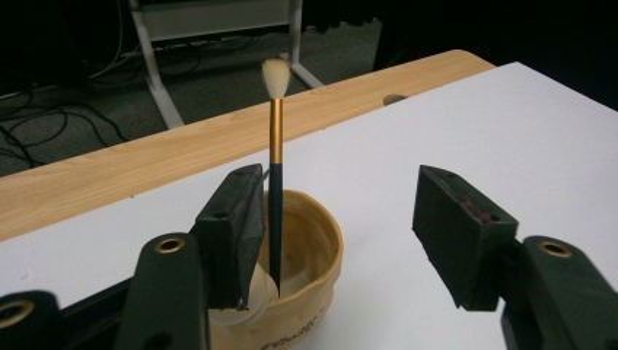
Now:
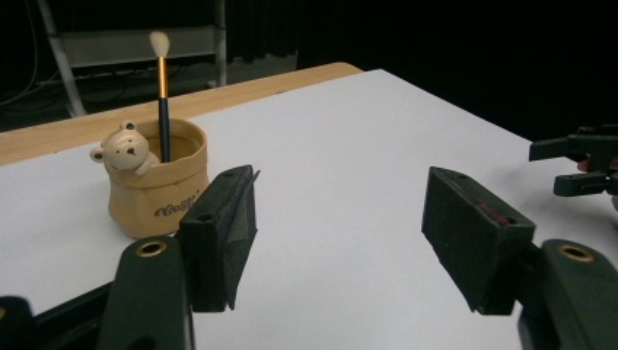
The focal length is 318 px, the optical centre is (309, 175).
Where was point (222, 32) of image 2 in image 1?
[298, 1]
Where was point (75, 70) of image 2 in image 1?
[154, 43]
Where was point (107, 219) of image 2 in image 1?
hidden
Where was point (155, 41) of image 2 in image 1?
[269, 71]
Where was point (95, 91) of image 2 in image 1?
[172, 63]
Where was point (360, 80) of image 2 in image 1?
[493, 80]
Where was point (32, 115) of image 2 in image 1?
[117, 88]
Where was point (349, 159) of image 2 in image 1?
hidden
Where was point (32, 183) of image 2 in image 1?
[106, 245]
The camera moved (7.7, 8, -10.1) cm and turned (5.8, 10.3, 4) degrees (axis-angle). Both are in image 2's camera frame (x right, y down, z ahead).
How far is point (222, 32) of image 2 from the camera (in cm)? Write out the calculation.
In image 1: (298, 1)
Lens distortion: small
With the camera's turn undone = (298, 1) rotated by (-5.8, -10.3, -4) degrees = (231, 40)
Parallax in x = 231 - 222 = 9 px, too small to triangulate
Depth ≈ 166.0 cm
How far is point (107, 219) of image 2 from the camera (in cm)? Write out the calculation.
In image 1: hidden, so can't triangulate
Depth ≈ 28.2 cm
